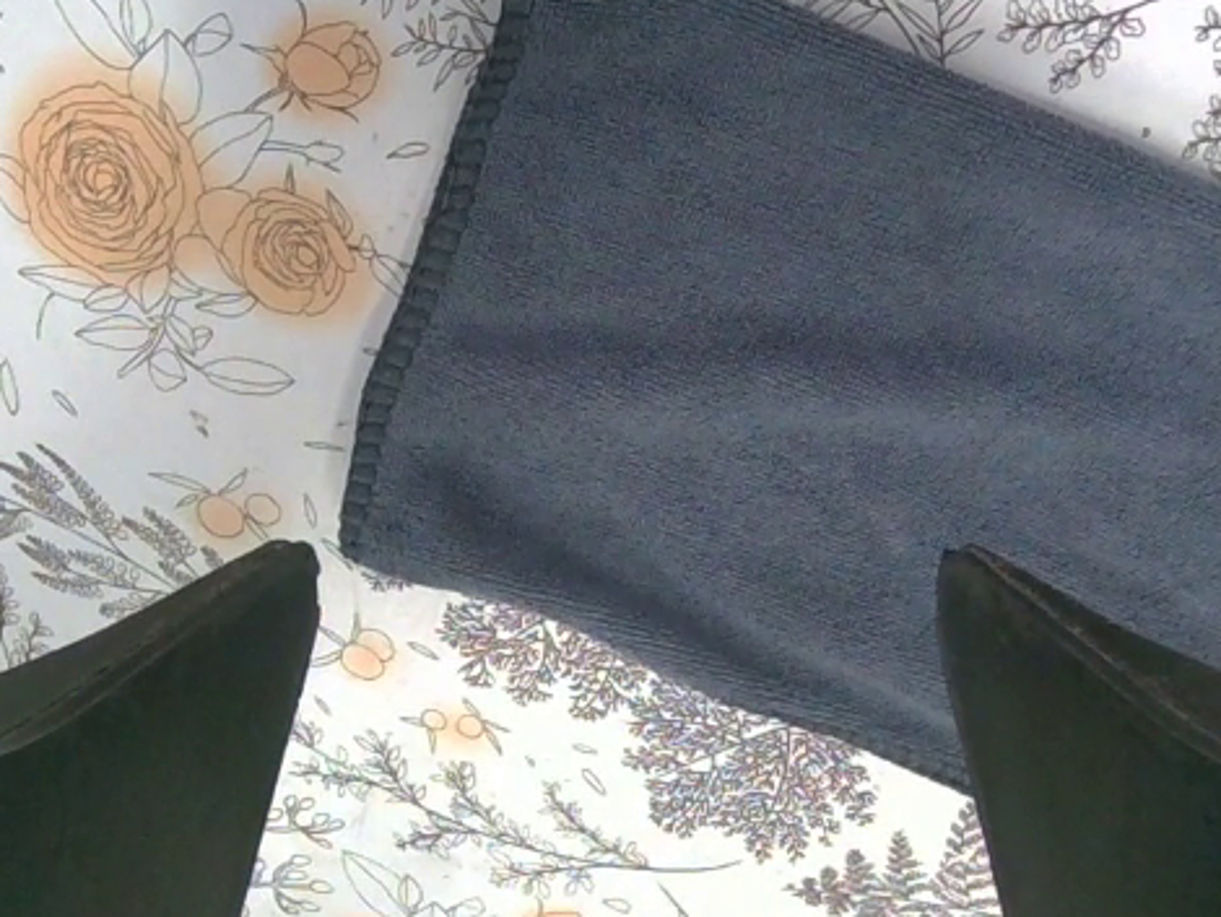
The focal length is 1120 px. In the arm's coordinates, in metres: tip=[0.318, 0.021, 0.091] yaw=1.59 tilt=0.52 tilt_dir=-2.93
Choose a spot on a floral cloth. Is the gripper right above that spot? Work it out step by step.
Floral cloth: pixel (16, 61)
Spot straight below the gripper: (676, 373)
Error right in the image: about -0.136 m
Error up in the image: about 0.061 m
Image right, in the arm's axes = (cos(yaw), sin(yaw)) = (cos(1.59), sin(1.59)) = (-0.019, 1.000)
Image up, in the arm's axes = (-sin(yaw), cos(yaw)) = (-1.000, -0.019)
Move = error right * image right + error up * image up = -0.136 * (-0.019, 1.000) + 0.061 * (-1.000, -0.019) = (-0.058, -0.137) m
Goal = tip + move = (0.318, 0.021) + (-0.058, -0.137) = (0.260, -0.116) m
Distance to move = sqrt((-0.058)^2 + (-0.137)^2) = 0.149 m
Lined up (within 0.02 m)? 0.149 >= 0.02, so no
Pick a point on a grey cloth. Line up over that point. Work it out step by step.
Grey cloth: pixel (827, 328)
Spot straight below the gripper: (676, 373)
Error right in the image: about 0.029 m
Error up in the image: about 0.010 m
Image right, in the arm's axes = (cos(yaw), sin(yaw)) = (cos(1.59), sin(1.59)) = (-0.019, 1.000)
Image up, in the arm's axes = (-sin(yaw), cos(yaw)) = (-1.000, -0.019)
Move = error right * image right + error up * image up = 0.029 * (-0.019, 1.000) + 0.010 * (-1.000, -0.019) = (-0.011, 0.029) m
Goal = tip + move = (0.318, 0.021) + (-0.011, 0.029) = (0.307, 0.050) m
Distance to move = sqrt((-0.011)^2 + 0.029^2) = 0.031 m
Already lined up (within 0.02 m)? 0.031 >= 0.02, so no
